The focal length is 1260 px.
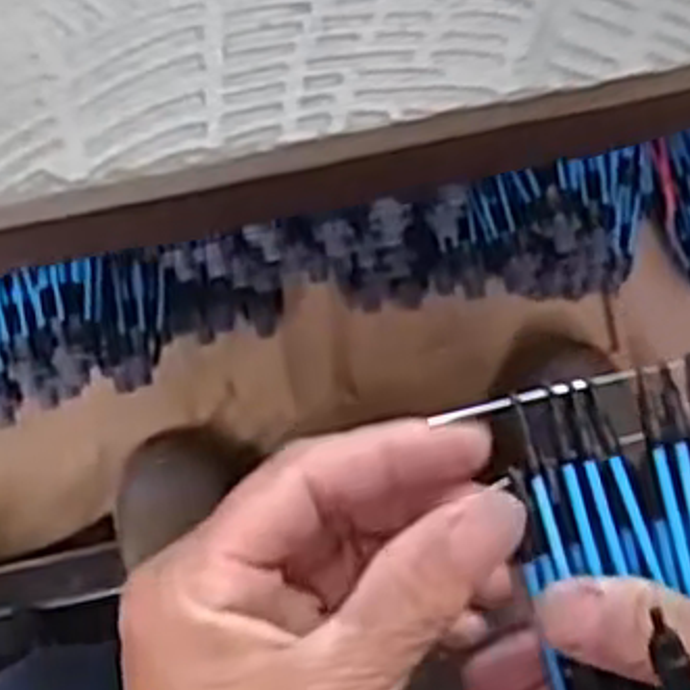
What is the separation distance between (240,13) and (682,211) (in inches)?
23.66

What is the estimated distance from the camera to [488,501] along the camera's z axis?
0.263 metres

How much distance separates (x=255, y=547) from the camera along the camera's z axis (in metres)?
0.275

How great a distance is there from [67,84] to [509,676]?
18.8 cm

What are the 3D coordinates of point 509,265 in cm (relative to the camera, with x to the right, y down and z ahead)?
(10.2, -4.9, 77.6)

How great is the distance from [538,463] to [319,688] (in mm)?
72

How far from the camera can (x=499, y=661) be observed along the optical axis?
305 mm

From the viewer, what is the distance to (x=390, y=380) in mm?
903

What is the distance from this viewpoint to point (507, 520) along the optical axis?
0.263 m

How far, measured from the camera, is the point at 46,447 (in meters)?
0.897

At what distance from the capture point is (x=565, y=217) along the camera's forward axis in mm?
734

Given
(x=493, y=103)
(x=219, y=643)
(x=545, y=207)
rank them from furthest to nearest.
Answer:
(x=545, y=207), (x=493, y=103), (x=219, y=643)

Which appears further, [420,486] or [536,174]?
[536,174]

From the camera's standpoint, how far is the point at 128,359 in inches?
31.20

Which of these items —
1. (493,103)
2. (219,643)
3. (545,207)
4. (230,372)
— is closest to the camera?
(219,643)

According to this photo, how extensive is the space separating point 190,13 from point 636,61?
11.8 cm

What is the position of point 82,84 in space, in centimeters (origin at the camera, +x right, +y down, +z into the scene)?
(-6.7, -6.7, 33.6)

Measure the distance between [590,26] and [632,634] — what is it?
0.158 meters

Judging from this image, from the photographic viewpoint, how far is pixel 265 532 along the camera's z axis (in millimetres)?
276

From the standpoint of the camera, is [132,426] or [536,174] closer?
[536,174]

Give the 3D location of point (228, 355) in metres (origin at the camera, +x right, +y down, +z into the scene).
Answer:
(-0.080, 0.007, 0.895)

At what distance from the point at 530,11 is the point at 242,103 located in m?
0.080
